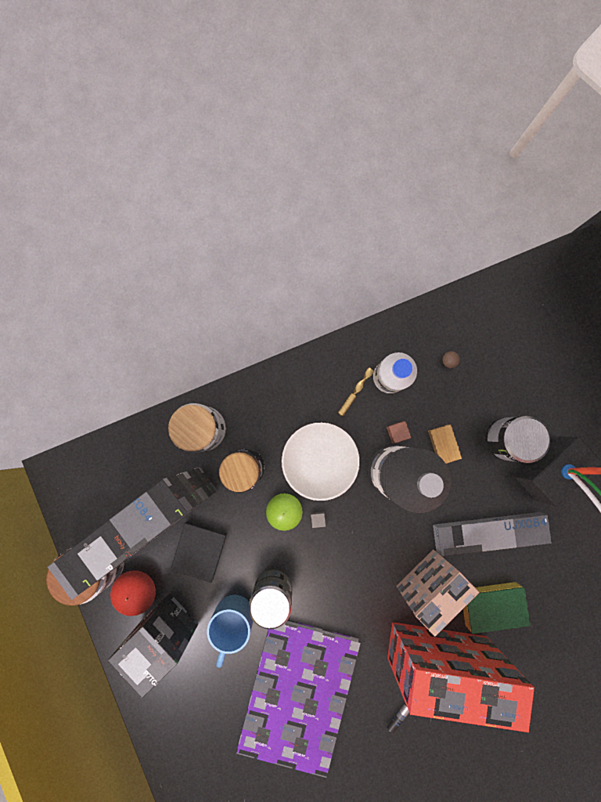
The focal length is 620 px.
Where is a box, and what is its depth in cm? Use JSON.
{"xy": [154, 645], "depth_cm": 87.9}
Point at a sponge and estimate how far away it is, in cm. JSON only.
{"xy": [497, 608], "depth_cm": 102.7}
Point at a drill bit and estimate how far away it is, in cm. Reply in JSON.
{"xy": [354, 395], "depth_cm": 107.5}
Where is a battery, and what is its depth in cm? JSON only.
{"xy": [398, 719], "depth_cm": 104.3}
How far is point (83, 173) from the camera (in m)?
1.842
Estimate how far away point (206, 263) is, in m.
1.828
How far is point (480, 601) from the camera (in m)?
1.028
